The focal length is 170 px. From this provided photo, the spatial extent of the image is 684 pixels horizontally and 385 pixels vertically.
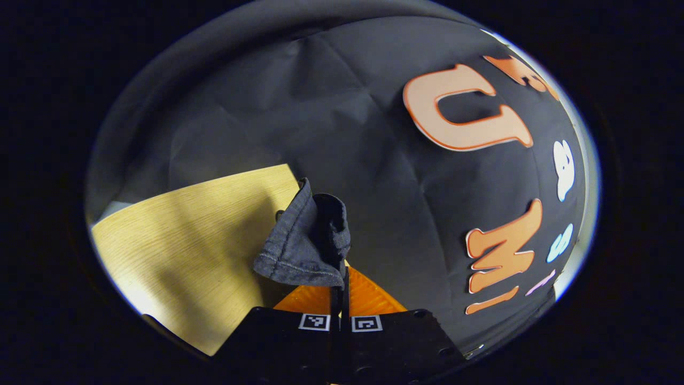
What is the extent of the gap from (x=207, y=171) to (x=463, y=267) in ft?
3.20

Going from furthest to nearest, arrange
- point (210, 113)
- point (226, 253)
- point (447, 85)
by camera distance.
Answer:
1. point (210, 113)
2. point (447, 85)
3. point (226, 253)

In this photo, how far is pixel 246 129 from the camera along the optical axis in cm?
48.7

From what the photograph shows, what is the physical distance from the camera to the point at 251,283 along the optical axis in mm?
232

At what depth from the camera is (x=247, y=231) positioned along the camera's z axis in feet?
0.95

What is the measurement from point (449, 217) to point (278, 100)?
641 millimetres

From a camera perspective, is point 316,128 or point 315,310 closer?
point 315,310

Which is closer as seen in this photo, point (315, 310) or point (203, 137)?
point (315, 310)

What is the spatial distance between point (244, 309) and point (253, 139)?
565 millimetres

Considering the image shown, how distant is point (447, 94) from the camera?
1.088 ft

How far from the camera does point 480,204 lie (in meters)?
0.35

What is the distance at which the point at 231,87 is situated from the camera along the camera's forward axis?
0.34 m

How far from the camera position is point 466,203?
1.228 feet

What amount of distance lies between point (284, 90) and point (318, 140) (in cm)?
22.1

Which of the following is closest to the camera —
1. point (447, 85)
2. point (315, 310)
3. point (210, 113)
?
point (315, 310)

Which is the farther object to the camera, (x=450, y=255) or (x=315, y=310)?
(x=450, y=255)

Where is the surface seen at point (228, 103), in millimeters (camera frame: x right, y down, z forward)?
(-368, -343, 386)

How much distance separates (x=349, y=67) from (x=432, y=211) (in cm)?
52.5

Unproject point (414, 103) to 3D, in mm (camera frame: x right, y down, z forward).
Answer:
(204, -294, 380)

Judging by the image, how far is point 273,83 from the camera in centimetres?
38.1

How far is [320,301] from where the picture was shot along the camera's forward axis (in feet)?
0.29

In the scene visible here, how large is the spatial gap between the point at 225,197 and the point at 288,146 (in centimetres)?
32.2

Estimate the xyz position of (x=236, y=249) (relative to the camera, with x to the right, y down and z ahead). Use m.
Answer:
(-0.184, 0.106, 0.244)
